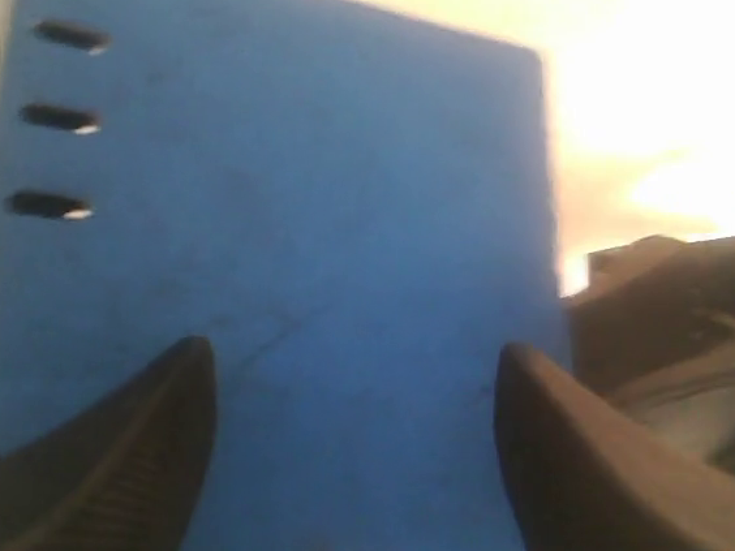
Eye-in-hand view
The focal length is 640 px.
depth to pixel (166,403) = 9.6cm
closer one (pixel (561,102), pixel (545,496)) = pixel (545,496)
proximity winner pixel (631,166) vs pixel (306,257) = pixel (306,257)
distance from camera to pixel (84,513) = 6.7cm
